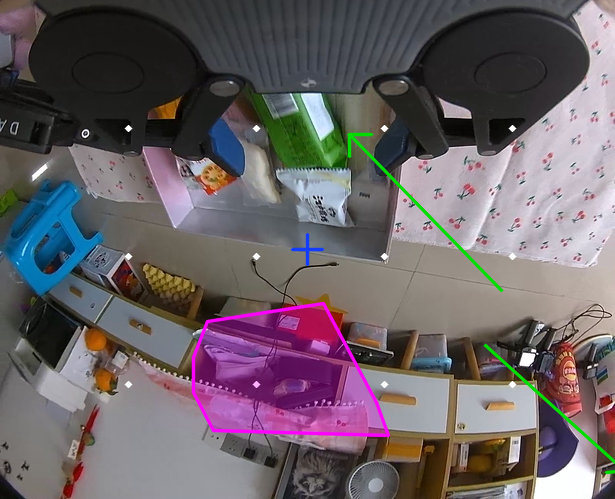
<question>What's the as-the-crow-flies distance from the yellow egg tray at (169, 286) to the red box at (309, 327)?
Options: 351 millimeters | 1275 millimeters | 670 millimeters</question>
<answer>670 millimeters</answer>
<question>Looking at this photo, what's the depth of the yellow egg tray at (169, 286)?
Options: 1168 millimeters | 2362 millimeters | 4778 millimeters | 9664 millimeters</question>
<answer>1168 millimeters</answer>
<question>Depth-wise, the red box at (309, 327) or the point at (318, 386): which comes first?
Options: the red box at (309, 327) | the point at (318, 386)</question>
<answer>the point at (318, 386)</answer>
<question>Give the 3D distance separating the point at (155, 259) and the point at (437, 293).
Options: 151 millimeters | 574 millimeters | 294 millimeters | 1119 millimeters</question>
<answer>1119 millimeters</answer>
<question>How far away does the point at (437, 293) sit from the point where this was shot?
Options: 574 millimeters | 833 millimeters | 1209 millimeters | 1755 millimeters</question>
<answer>833 millimeters</answer>
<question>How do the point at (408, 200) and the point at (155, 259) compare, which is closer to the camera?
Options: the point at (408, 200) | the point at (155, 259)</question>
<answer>the point at (408, 200)</answer>
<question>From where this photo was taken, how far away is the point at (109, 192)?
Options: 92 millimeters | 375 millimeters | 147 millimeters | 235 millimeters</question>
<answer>375 millimeters</answer>
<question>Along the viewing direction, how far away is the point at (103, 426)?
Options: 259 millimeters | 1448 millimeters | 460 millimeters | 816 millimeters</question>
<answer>816 millimeters</answer>
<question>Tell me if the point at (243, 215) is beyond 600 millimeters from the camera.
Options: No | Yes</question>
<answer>No</answer>
